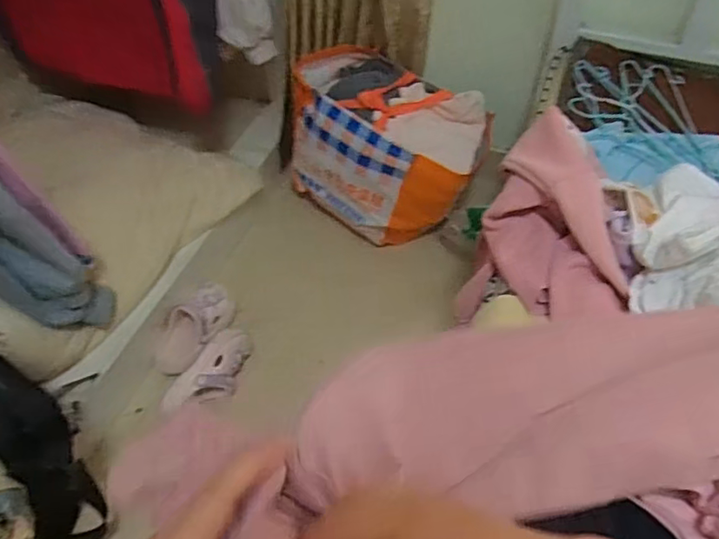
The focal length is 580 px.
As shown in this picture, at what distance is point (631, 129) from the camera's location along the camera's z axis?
989 millimetres

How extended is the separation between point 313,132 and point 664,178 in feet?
2.455

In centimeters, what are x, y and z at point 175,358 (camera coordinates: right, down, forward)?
(-38.7, 18.9, 125.4)

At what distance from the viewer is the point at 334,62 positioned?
137.2cm

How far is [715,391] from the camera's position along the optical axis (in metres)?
0.463

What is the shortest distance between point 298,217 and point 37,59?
0.652 meters

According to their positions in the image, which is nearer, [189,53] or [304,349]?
[189,53]

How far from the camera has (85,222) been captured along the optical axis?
1138 millimetres

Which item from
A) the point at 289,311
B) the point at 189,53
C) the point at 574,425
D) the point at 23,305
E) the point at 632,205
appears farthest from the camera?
the point at 289,311

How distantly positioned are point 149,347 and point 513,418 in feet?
3.046

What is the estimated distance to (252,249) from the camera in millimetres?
1372

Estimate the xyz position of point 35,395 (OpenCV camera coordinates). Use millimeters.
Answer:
(-438, 172, 820)

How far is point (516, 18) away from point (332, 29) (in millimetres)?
413

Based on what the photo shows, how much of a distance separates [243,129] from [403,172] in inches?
19.77

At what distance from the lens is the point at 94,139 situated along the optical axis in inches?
46.57

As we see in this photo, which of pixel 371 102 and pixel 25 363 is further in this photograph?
pixel 371 102

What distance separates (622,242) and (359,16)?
84.7 cm

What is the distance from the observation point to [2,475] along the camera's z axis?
2.486ft

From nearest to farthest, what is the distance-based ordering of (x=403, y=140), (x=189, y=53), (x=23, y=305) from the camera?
(x=23, y=305) < (x=189, y=53) < (x=403, y=140)

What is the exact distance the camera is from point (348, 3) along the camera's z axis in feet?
4.190

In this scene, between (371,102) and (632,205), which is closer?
(632,205)

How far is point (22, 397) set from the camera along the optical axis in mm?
809

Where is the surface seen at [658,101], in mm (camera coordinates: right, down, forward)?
(562, -316, 1040)
